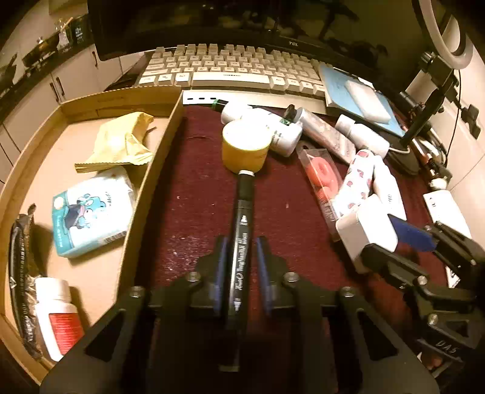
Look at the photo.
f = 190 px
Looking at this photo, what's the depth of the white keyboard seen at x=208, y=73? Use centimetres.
~20.8 centimetres
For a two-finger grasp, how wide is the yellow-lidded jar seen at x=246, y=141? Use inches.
~1.4 inches
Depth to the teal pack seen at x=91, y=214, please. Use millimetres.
~100 millimetres
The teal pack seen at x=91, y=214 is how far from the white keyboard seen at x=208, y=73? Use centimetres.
~21.8 centimetres
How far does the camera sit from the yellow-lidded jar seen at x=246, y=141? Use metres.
~0.140 metres
